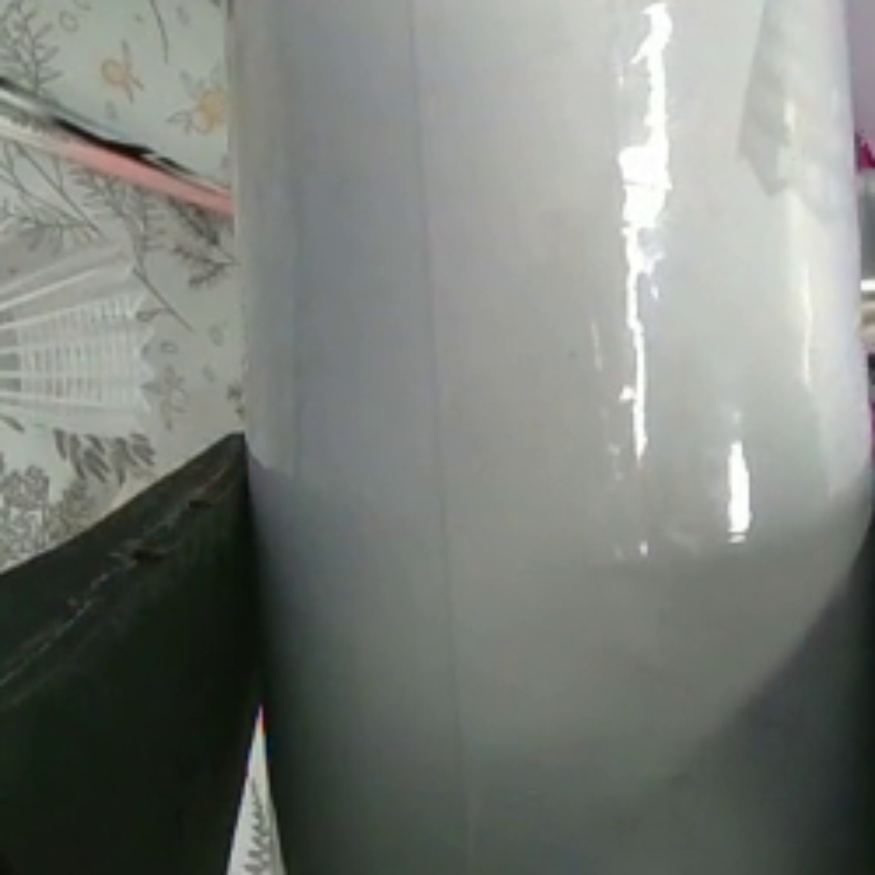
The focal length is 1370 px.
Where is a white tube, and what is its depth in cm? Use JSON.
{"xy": [561, 393], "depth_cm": 10.8}
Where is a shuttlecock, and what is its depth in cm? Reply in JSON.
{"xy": [47, 348], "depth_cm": 43.4}
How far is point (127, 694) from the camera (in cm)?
9.8
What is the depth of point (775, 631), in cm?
11.4
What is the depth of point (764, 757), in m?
0.114
